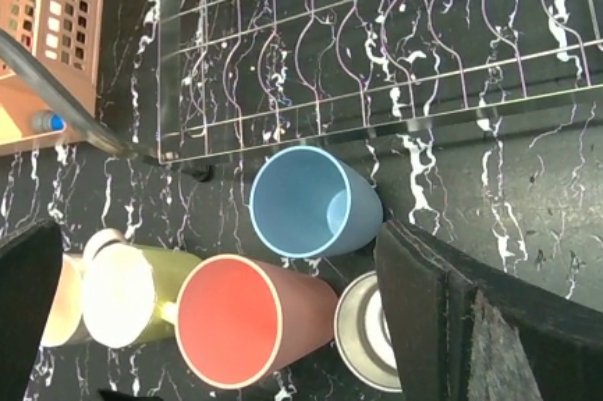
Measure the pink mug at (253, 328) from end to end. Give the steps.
Real span ~ 11.0 cm
Opposite edges: (177, 308), (319, 346)
Span in pixels = sqrt((319 - 177)**2 + (346 - 308)**2) = 147 px
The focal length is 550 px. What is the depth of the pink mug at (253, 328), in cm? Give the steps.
Distance from the camera = focal length * real span / span in pixels = 550 * 11.0 / 147 = 41.2 cm
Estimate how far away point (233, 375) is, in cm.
37.2
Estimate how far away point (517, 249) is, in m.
0.40
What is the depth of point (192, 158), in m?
0.57
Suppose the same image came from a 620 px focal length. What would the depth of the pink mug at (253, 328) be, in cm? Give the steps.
Distance from the camera = focal length * real span / span in pixels = 620 * 11.0 / 147 = 46.4 cm
